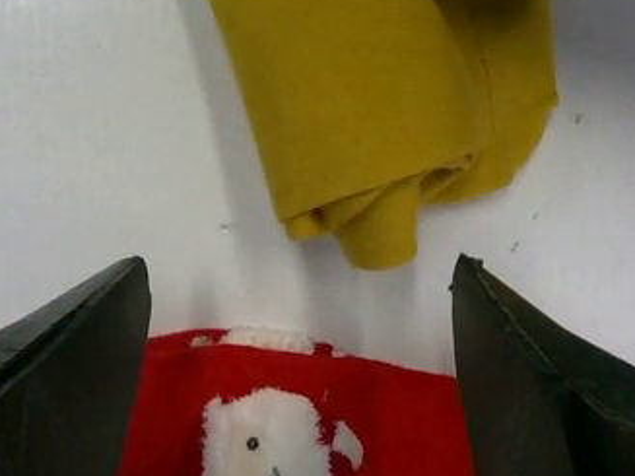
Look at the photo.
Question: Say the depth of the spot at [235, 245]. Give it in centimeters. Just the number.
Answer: 20.1

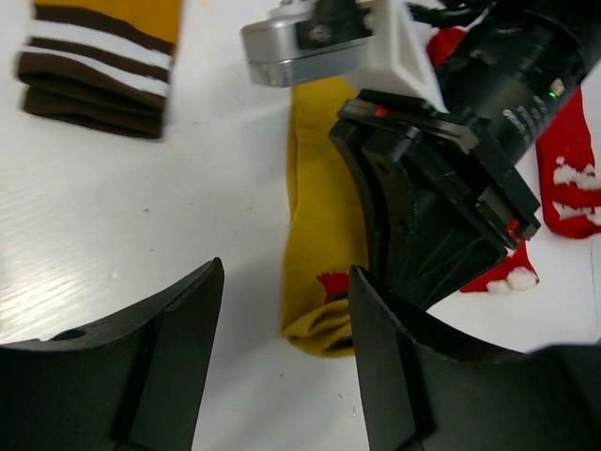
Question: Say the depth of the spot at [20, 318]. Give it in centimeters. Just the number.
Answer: 17.7

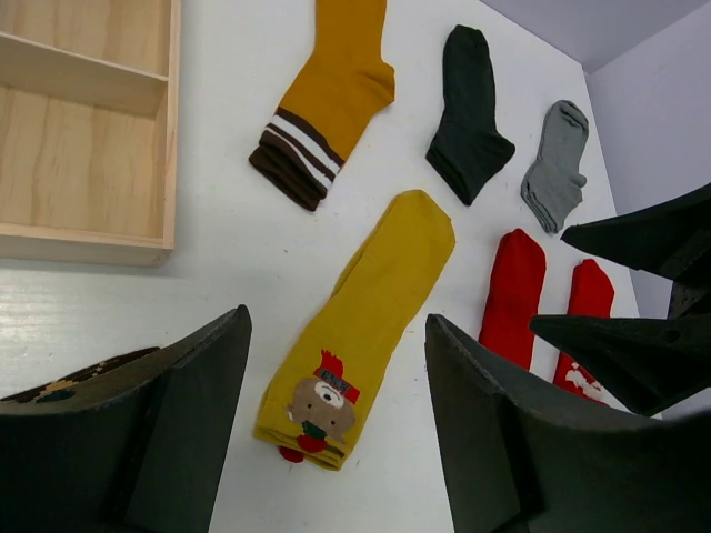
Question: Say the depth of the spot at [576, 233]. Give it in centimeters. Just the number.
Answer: 30.6

